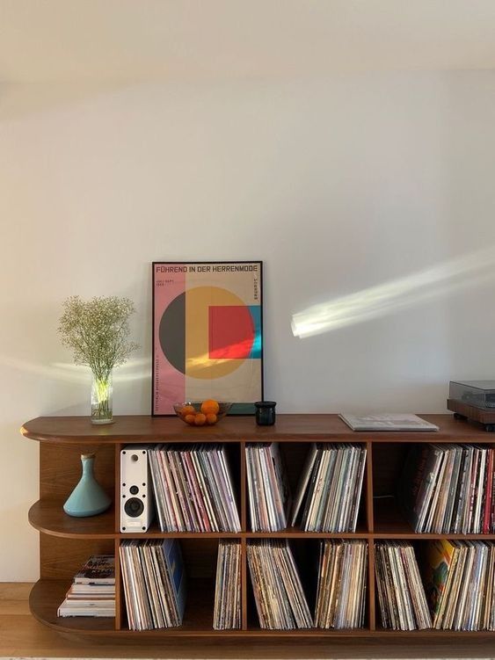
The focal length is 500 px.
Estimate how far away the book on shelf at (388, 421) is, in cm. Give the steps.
Opposite edges: (344, 422), (432, 423)
Physical span ≈ 31.4 cm
Span in the image = √((432 - 344)² + (423 - 422)²) = 88 px
Distance = focal length × physical span / span in the image = 500 × 31.4 / 88 = 178.4 cm
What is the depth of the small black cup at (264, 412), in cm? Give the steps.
Opposite edges: (265, 400), (265, 426)
Physical span ≈ 9.4 cm
Span in the image = 426 - 400 = 26 px
Distance = focal length × physical span / span in the image = 500 × 9.4 / 26 = 180.8 cm
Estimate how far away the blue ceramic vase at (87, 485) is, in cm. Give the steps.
Opposite edges: (86, 454), (86, 517)
Physical span ≈ 24.0 cm
Span in the image = 517 - 454 = 63 px
Distance = focal length × physical span / span in the image = 500 × 24.0 / 63 = 190.5 cm
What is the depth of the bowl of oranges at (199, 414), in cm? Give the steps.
Opposite edges: (176, 414), (230, 406)
Physical span ≈ 20.0 cm
Span in the image = √((230 - 176)² + (414 - 406)²) = 55 px
Distance = focal length × physical span / span in the image = 500 × 20.0 / 55 = 181.8 cm
